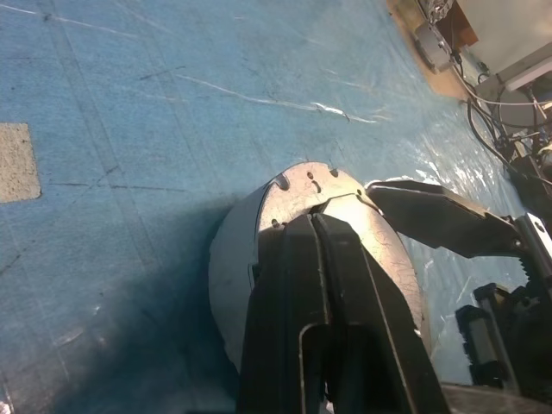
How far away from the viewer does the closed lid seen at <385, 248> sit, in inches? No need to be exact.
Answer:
about 5 in
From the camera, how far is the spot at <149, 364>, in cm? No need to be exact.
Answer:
about 10 cm
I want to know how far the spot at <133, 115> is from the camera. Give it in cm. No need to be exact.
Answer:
about 13 cm
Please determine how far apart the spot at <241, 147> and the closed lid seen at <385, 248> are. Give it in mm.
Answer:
about 83 mm
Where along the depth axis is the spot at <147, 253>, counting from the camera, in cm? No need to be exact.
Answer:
about 11 cm
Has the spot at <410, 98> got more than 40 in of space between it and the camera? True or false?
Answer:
false
